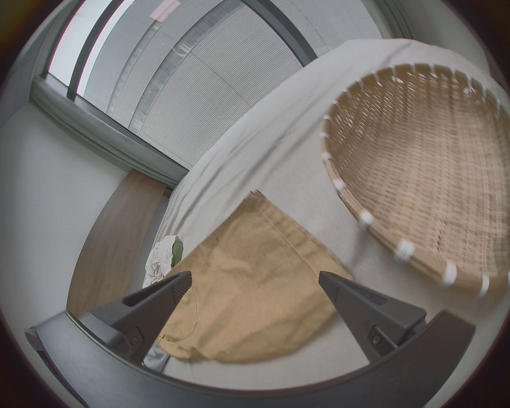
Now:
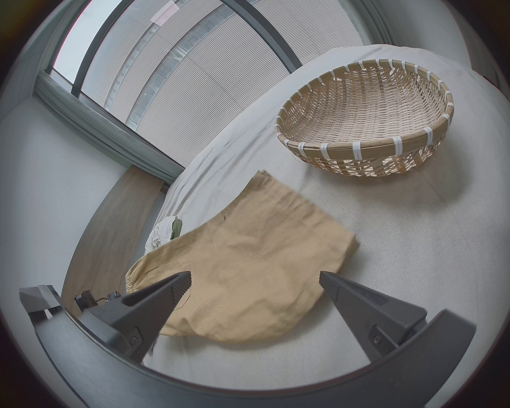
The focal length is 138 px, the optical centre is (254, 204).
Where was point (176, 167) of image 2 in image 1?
[179, 170]
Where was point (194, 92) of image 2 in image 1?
[196, 89]
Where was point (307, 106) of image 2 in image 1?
[356, 115]
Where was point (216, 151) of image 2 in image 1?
[221, 158]
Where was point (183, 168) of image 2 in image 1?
[187, 171]
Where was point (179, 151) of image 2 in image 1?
[182, 153]
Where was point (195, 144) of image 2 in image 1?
[199, 145]
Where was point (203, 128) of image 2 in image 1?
[207, 128]
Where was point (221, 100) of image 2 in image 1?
[226, 97]
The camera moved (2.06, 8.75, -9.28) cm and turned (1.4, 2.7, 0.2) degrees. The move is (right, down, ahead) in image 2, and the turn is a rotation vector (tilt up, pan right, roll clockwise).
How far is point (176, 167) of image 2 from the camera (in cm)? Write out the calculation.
Same point in image 1: (179, 170)
Lens distortion: too large to triangulate
Depth by eye ≈ 122.4 cm
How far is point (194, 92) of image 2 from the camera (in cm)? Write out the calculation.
Same point in image 1: (196, 89)
Lens distortion: too large to triangulate
Depth by eye ≈ 85.7 cm
